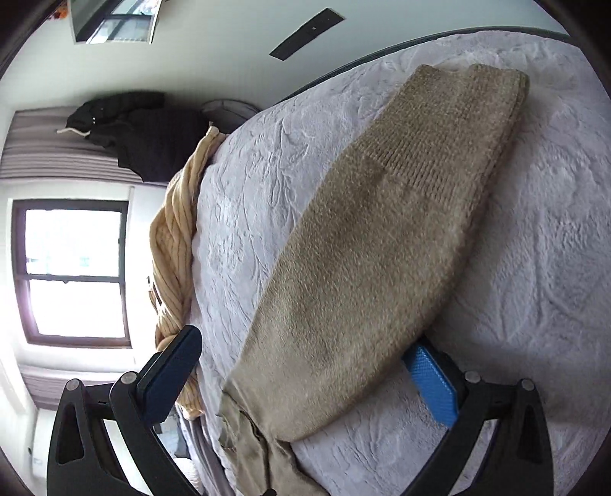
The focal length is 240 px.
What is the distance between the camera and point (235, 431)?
0.377 m

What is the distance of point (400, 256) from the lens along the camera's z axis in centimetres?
10.4

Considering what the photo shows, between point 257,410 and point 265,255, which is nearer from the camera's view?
point 265,255

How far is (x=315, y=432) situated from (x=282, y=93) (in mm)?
1629

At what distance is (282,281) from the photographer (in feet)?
0.587

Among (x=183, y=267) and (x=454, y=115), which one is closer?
(x=454, y=115)

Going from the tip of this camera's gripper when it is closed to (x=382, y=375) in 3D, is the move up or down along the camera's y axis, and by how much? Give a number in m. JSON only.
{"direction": "down", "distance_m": 0.025}

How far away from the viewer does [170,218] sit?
54.2cm

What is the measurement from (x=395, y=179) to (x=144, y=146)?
1.651m

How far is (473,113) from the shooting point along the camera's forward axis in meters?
0.064

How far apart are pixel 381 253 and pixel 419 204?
32 millimetres

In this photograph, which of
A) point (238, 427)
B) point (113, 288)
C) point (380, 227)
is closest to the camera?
point (380, 227)

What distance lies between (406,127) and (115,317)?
2.482m

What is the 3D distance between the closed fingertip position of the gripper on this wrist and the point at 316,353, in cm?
4.0

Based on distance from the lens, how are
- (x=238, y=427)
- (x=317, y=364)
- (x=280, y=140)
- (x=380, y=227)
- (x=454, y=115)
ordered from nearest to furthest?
1. (x=454, y=115)
2. (x=380, y=227)
3. (x=317, y=364)
4. (x=280, y=140)
5. (x=238, y=427)

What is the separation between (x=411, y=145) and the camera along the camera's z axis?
0.093m

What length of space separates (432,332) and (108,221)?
7.471 ft

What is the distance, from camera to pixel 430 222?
0.090 m

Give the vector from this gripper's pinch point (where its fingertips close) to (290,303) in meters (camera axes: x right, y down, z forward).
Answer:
(-0.009, -0.005, 0.044)

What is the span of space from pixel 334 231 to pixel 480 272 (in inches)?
3.28

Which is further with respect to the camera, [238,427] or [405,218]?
[238,427]

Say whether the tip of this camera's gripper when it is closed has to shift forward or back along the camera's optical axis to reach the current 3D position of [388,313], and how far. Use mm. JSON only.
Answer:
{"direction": "back", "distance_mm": 21}

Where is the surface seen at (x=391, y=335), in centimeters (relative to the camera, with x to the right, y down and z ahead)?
(4.4, 3.5, 10.3)

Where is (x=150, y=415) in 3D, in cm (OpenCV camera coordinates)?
(-5.1, 5.2, 5.5)

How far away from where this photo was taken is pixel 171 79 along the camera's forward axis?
0.963 m

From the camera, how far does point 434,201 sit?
8.8 centimetres

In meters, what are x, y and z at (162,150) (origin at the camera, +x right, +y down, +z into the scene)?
(-0.904, -0.720, 1.220)
